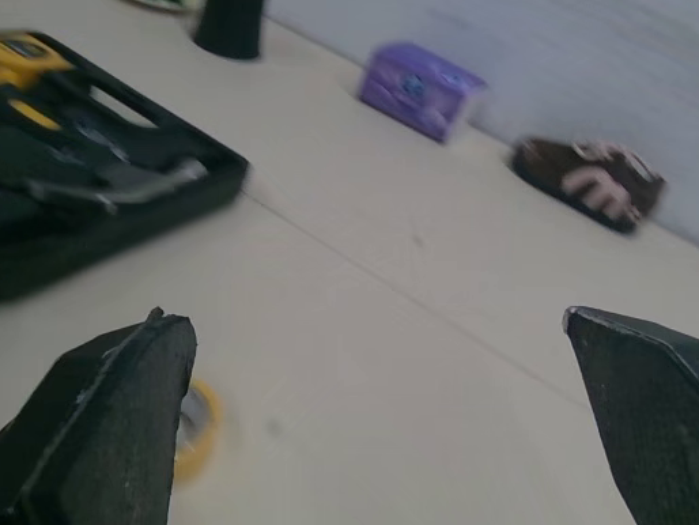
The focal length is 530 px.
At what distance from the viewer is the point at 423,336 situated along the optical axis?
0.31 metres

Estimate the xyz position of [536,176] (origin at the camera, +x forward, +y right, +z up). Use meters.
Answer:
(0.572, 0.201, 0.093)

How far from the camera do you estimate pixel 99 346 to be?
2.97 inches

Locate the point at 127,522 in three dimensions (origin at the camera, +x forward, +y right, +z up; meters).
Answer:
(0.067, -0.028, -0.033)

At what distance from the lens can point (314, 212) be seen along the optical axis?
0.38m

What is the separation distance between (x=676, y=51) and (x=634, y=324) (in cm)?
60.5

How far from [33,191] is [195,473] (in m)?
0.17

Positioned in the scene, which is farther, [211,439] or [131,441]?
[211,439]

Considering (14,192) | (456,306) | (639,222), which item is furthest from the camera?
(639,222)

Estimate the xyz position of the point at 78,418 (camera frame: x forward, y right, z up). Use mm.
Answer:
(61, -31, -18)

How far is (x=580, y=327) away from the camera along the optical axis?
97mm

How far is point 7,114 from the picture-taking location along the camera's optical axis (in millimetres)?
315

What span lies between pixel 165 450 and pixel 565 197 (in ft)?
1.82

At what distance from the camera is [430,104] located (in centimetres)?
57.5

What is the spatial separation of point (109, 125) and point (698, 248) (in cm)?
60.0

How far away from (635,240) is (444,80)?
0.26 metres

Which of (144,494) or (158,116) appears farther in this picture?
(158,116)

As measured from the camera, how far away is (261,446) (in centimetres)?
21.9

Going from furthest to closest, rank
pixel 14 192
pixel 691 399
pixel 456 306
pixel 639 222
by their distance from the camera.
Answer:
1. pixel 639 222
2. pixel 456 306
3. pixel 14 192
4. pixel 691 399

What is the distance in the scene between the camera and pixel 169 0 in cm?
61.7

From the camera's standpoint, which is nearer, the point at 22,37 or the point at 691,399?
the point at 691,399

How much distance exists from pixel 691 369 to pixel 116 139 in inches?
13.52

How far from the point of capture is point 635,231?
1.815 ft
